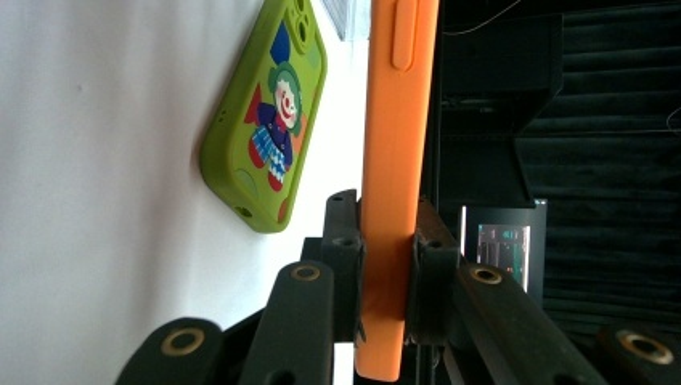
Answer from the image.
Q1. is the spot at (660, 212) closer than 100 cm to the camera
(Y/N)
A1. N

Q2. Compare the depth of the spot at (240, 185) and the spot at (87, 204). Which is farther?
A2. the spot at (240, 185)

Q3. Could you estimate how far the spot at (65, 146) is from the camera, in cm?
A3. 9.5 cm

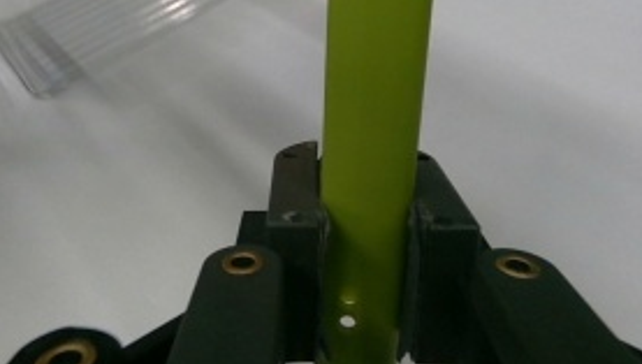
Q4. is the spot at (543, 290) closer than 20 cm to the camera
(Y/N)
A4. Y

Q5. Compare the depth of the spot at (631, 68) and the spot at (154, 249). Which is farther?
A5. the spot at (631, 68)

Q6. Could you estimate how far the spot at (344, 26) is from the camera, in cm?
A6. 7.1 cm

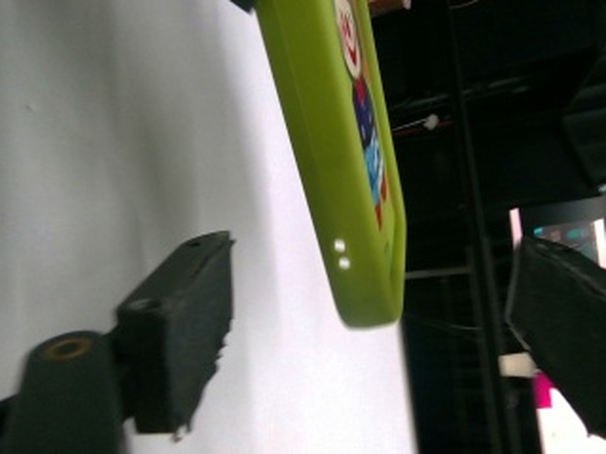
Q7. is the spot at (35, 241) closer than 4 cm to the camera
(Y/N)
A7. N

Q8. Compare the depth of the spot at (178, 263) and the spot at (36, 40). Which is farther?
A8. the spot at (36, 40)

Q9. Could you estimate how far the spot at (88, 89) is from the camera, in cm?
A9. 12.7 cm

